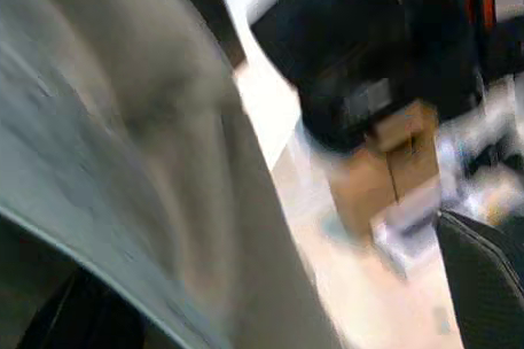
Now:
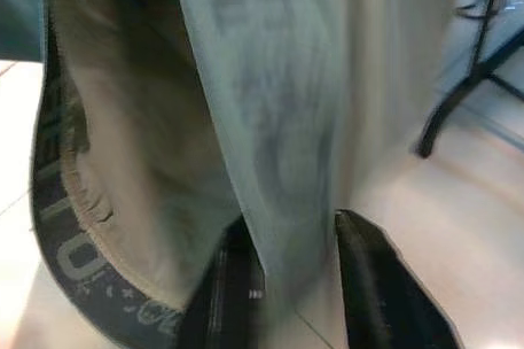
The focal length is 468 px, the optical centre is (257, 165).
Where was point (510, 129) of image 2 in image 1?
out of view
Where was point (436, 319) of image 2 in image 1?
on the gripper
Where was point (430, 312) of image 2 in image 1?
on the gripper
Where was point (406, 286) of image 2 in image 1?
on the gripper
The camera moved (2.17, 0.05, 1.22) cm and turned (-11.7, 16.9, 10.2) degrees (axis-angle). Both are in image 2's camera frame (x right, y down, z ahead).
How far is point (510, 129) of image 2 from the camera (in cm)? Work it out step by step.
In image 1: out of view, so can't triangulate
Depth by eye ≈ 87.2 cm
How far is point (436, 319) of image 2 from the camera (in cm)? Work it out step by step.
In image 1: it moves with the camera, so can't triangulate
Depth by eye ≈ 7.7 cm
